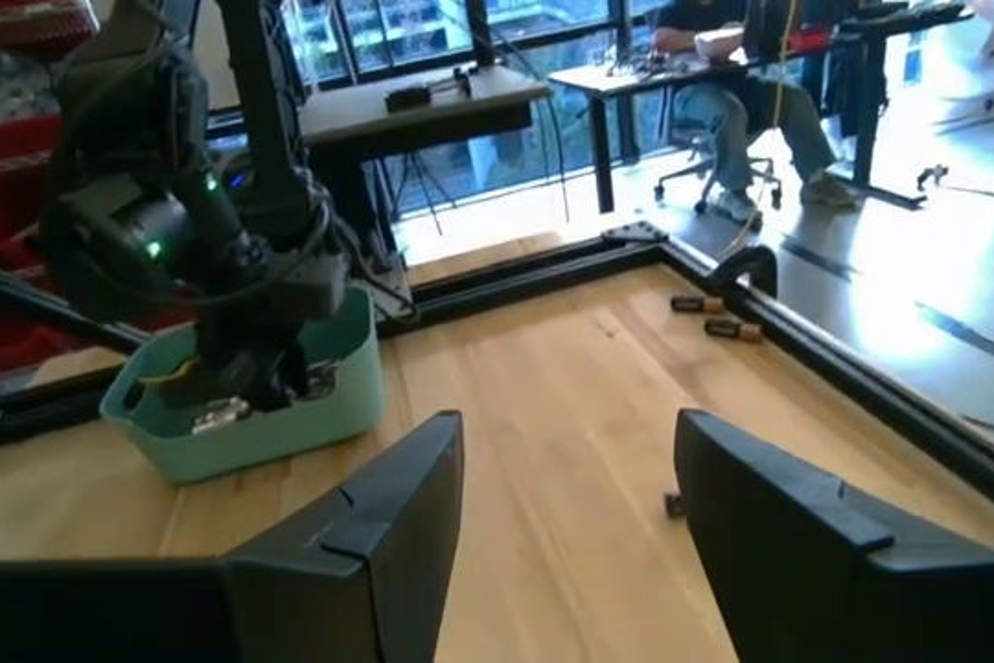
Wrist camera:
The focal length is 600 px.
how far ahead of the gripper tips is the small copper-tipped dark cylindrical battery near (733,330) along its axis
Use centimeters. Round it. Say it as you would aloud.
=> thirty-nine centimetres
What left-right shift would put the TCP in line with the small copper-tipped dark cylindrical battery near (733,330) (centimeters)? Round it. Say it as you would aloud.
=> seventeen centimetres to the right
